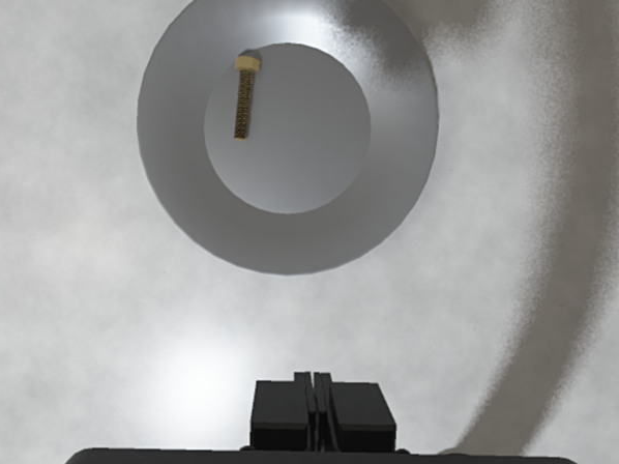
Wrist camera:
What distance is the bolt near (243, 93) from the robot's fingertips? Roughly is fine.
32 cm.
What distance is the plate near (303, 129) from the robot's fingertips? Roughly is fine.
32 cm.
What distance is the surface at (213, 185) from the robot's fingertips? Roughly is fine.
31 cm.
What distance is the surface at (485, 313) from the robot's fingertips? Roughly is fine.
36 cm.
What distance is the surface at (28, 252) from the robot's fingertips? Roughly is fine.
39 cm.
